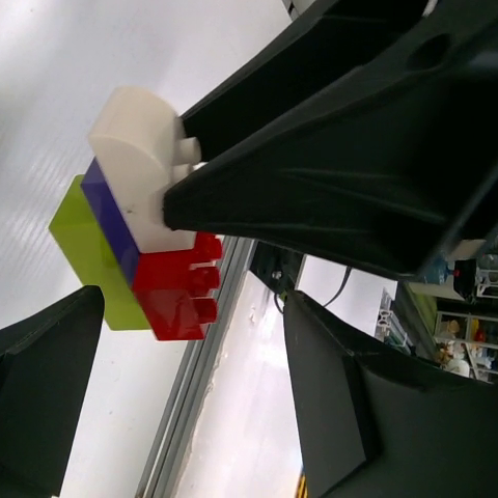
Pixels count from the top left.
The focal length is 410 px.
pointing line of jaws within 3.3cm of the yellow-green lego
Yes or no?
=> no
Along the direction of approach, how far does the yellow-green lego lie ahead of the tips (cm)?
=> It's 1.1cm.
